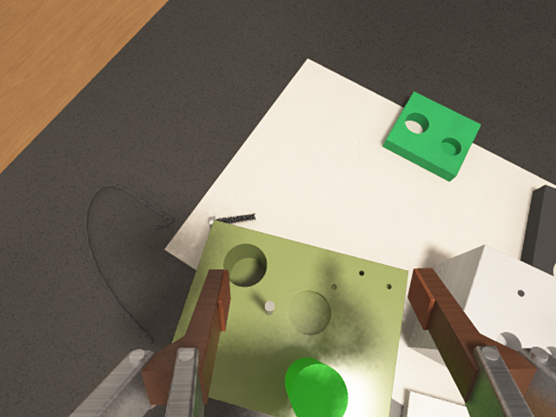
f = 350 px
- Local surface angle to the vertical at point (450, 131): 90°
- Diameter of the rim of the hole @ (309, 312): 31mm
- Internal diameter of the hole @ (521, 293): 5mm
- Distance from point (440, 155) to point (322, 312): 209mm
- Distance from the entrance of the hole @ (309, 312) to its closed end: 6mm
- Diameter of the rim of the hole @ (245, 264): 33mm
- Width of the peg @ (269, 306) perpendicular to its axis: 6mm
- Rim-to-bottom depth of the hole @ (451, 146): 10mm
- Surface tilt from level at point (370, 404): 0°
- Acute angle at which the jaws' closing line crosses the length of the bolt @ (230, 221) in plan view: 9°
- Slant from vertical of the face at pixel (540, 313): 90°
